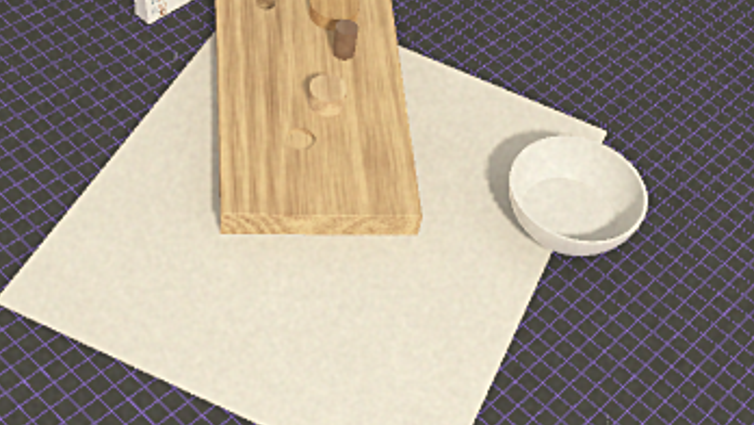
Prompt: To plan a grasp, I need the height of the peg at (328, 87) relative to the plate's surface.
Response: roughly 1.3 cm

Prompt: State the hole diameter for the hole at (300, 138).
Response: roughly 1.7 cm

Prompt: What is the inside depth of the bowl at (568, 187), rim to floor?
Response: roughly 2.4 cm

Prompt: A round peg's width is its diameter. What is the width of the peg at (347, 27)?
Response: roughly 1.4 cm

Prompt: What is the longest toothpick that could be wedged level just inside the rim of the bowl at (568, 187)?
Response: roughly 7.7 cm

